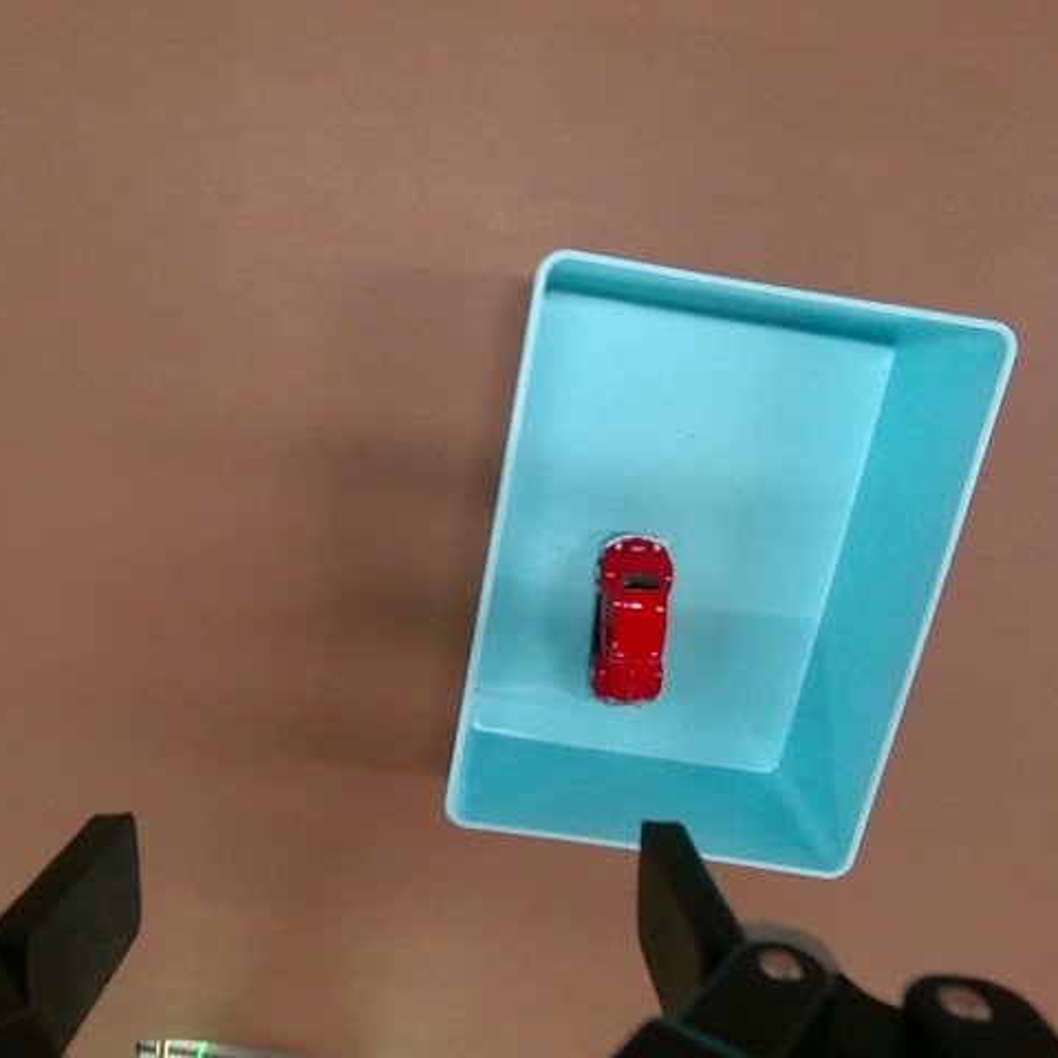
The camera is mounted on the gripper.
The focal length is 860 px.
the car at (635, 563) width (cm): 4.2
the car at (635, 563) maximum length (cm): 10.4
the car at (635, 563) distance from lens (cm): 51.8
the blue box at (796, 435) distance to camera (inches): 20.7
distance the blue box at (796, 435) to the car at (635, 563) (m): 0.128
